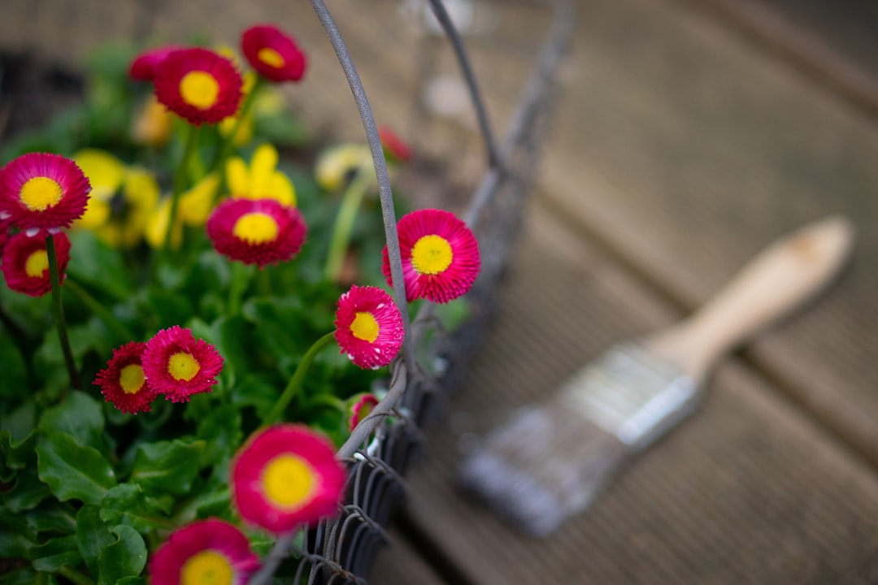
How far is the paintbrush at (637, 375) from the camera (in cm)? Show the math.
Opposite edges: (492, 504), (852, 224)
Physical size parallel to the image plane ≈ 37.1 cm
Size in pixels = √((852 − 492)² + (504 − 224)²) = 456 px
Focal length ≈ 690 px
Depth = focal length × physical size ÷ size in pixels = 690 × 37.1 ÷ 456 = 56.1 cm
